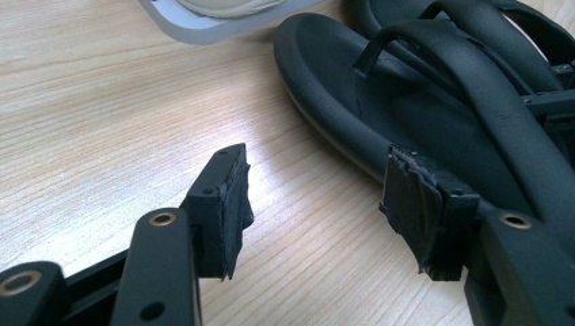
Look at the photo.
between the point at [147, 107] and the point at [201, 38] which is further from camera When the point at [147, 107] and the point at [201, 38] are compared by camera distance, the farther is the point at [201, 38].
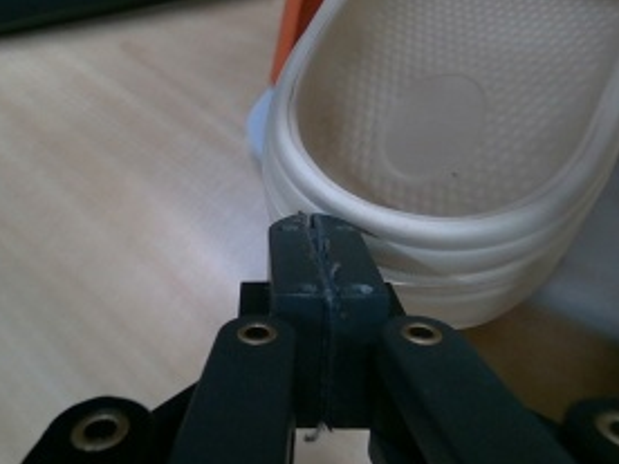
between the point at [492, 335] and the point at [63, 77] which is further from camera When the point at [492, 335] and the point at [63, 77] are compared by camera distance, the farther is the point at [63, 77].
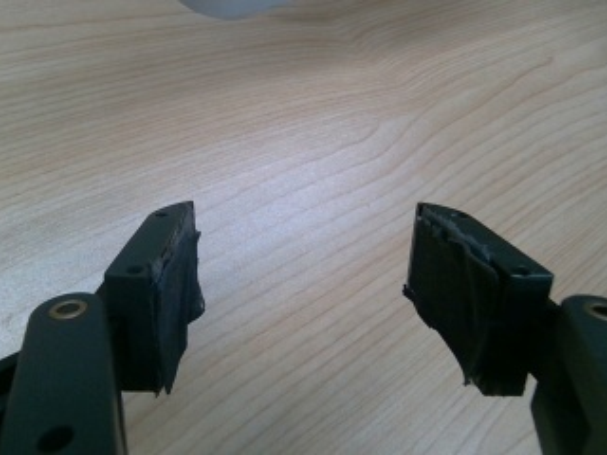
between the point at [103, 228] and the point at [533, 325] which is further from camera When the point at [103, 228] and the point at [533, 325] are compared by camera distance, the farther is the point at [103, 228].
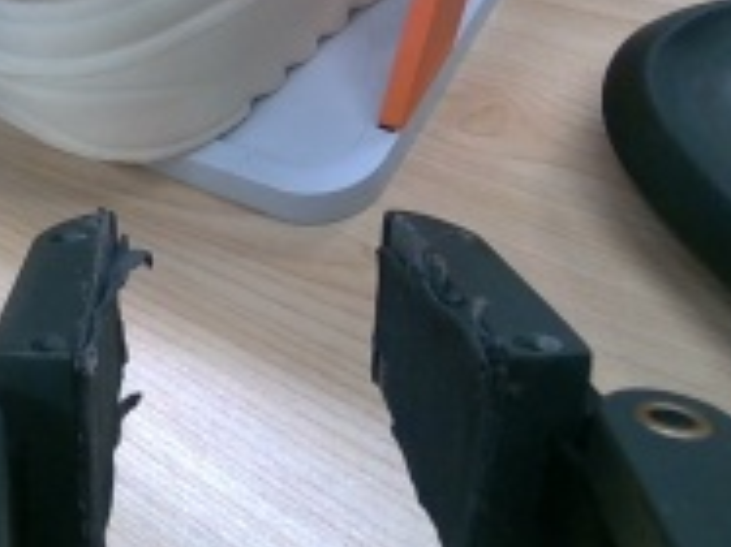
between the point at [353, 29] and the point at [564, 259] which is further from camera When the point at [353, 29] and the point at [564, 259] are compared by camera distance, the farther is the point at [353, 29].
